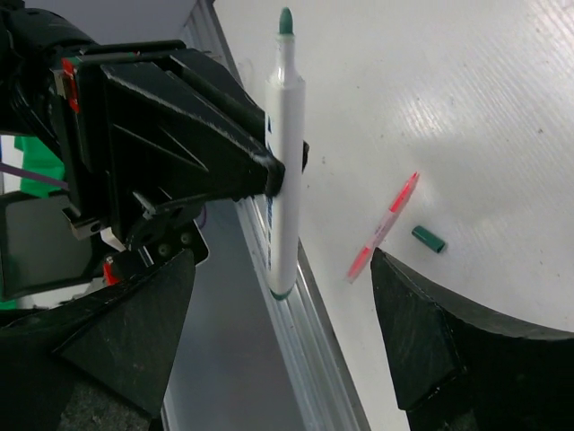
- If this photo were printed on clear film and viewed from the front, would the green-ended white pen at (285, 85) be on the left or right of the dark green cap at (419, 233)?
- left
- In a depth map coloured red for near and blue for far, would the red-pink pen at (387, 220) be redder than the green-ended white pen at (285, 85)?
- no
- Would cropping away the right half of the photo leave the red-pink pen at (387, 220) in it?
- no
- If this photo were flipped top to bottom, would the red-pink pen at (387, 220) appear to the right or left of the green-ended white pen at (285, 85)?
- right
- After rotating the image 180 degrees, would the dark green cap at (419, 233) be shown lower than the green-ended white pen at (285, 85)?
- no
- If this photo were flipped left to right, which half would the dark green cap at (419, 233) appear in, right or left?
- left
